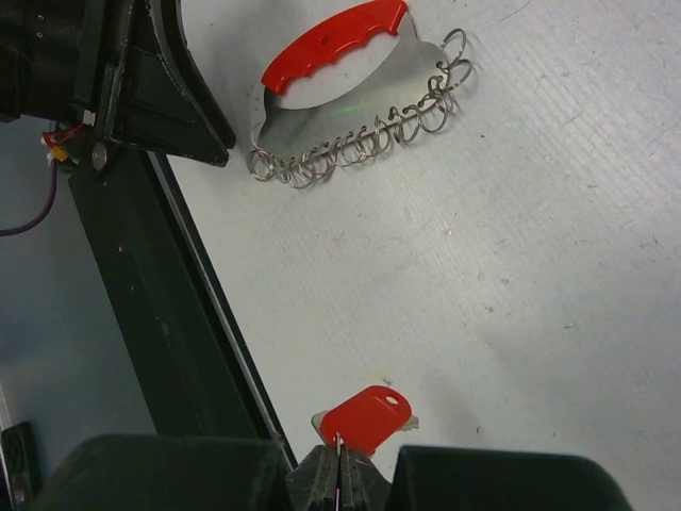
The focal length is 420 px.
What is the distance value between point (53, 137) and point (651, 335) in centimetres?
56.2

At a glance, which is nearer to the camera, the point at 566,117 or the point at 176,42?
the point at 566,117

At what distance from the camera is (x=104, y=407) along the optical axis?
47.9 cm

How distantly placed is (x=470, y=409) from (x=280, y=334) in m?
0.149

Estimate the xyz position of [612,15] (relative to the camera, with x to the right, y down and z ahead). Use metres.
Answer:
(0.128, -0.112, 0.194)

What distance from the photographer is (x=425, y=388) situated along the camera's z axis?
0.263m

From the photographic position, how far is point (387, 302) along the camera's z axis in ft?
0.894

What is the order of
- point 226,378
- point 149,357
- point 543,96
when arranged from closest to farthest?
point 543,96, point 226,378, point 149,357

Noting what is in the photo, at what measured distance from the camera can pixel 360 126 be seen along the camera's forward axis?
10.71 inches

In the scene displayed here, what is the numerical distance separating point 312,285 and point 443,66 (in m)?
0.166

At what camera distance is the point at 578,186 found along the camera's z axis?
8.18 inches

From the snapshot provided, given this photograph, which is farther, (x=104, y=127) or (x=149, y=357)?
(x=149, y=357)

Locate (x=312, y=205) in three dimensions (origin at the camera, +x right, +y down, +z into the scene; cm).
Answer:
(-1.8, -3.4, 29.9)

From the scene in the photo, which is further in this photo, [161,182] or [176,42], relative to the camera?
[161,182]

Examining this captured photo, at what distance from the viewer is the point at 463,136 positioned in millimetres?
237

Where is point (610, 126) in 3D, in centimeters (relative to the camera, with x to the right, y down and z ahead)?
(13.0, -6.1, 19.8)

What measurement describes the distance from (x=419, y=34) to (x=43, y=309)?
567 mm

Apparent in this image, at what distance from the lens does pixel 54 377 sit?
541mm

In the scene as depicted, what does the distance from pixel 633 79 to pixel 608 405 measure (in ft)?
0.518

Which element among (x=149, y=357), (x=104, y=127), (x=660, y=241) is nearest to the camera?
(x=660, y=241)

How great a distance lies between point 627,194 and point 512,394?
120mm

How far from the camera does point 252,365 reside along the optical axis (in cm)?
34.6

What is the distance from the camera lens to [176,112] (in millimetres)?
281
